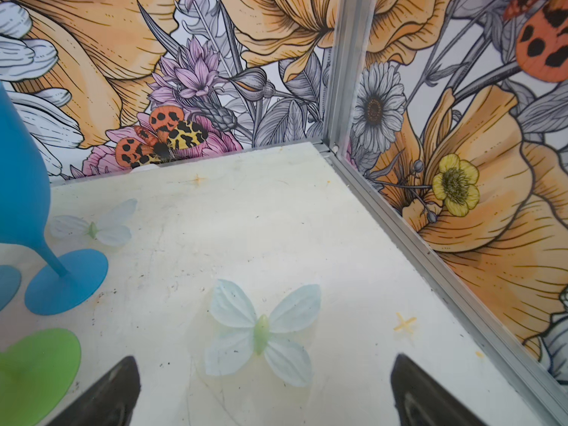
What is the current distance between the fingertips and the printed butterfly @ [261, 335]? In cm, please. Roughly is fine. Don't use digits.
thirteen centimetres
